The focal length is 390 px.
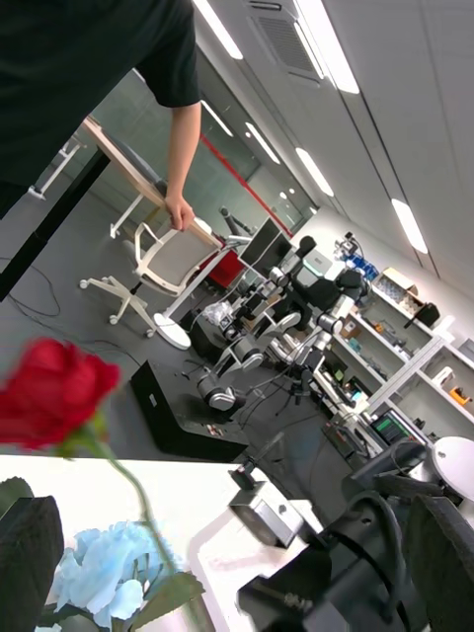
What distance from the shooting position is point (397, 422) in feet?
9.680

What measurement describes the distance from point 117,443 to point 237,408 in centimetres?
94.8

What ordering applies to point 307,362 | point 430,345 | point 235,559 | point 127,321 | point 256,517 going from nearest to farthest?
point 256,517 < point 235,559 < point 307,362 < point 127,321 < point 430,345

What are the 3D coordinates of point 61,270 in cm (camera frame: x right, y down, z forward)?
(-139.6, -37.2, 311.1)

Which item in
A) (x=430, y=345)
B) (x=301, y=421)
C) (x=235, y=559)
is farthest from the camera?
(x=430, y=345)

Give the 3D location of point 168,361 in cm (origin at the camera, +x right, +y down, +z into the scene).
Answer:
(-54.5, 37.6, 318.0)

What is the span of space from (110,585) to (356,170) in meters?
5.735

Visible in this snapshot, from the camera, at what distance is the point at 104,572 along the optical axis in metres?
0.333

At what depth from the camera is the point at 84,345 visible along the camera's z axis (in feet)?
8.015

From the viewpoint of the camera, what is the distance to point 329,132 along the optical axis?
501.5 centimetres

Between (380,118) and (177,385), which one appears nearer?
(177,385)

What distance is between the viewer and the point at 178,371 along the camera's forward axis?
2690 mm

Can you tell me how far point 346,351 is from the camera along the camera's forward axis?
6047 mm

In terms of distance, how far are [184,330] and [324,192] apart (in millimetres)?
4166

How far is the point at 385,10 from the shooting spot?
9.021 ft

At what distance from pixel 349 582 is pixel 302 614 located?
1.53 inches

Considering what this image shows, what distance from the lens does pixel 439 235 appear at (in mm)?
4954

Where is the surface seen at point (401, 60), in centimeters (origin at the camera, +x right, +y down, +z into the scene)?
(131.3, -201.9, 302.1)

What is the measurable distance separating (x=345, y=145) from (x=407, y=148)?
120.5 centimetres

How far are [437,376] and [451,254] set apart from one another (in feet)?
5.576

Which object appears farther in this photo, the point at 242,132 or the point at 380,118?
the point at 242,132

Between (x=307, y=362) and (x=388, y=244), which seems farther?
(x=388, y=244)

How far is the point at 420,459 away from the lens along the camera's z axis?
35.2cm
